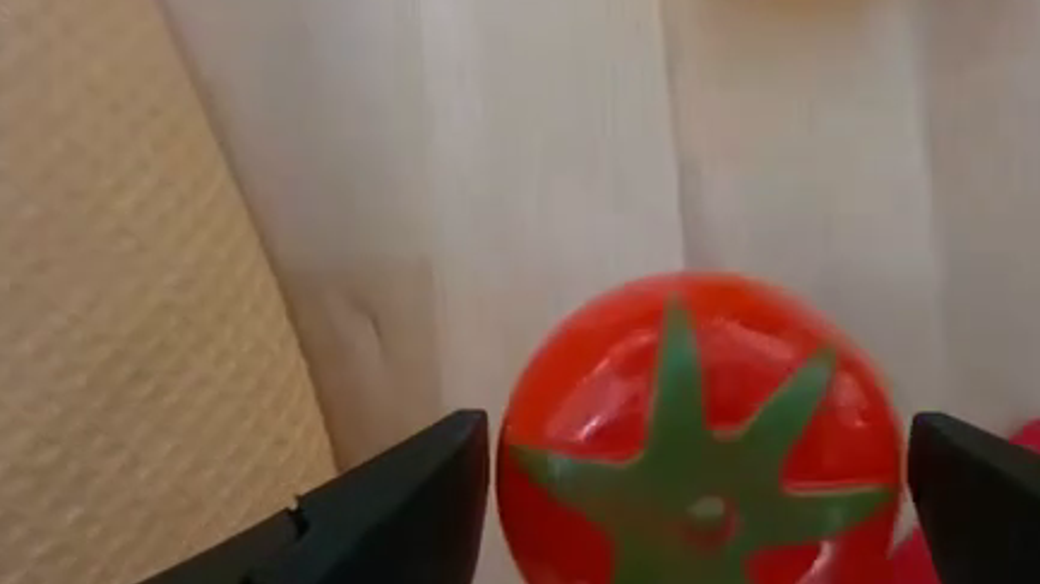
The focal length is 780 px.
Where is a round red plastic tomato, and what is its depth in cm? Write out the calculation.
Position in the image: (702, 445)
Endpoints: (498, 473), (899, 473)
Apparent size = 899 − 498 = 401 px
Real size ≈ 5.1 cm
Depth = focal length × real size ÷ apparent size = 780 × 5.1 ÷ 401 = 9.9 cm
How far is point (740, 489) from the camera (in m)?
0.09
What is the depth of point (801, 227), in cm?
16.2
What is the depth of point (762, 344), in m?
0.10
